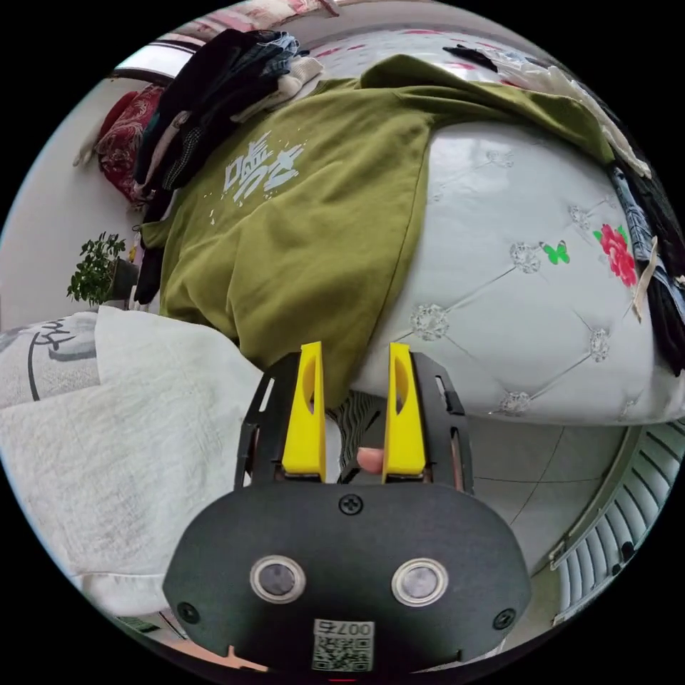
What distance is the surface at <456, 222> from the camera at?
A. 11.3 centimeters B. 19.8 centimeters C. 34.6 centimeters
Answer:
B
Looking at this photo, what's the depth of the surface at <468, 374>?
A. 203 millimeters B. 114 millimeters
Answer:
A
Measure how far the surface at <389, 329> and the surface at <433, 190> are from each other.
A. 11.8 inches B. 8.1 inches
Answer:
B
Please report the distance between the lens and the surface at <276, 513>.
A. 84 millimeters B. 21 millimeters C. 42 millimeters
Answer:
C
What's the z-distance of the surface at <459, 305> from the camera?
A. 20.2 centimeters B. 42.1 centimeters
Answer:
A
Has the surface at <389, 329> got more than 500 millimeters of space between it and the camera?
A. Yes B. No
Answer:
B
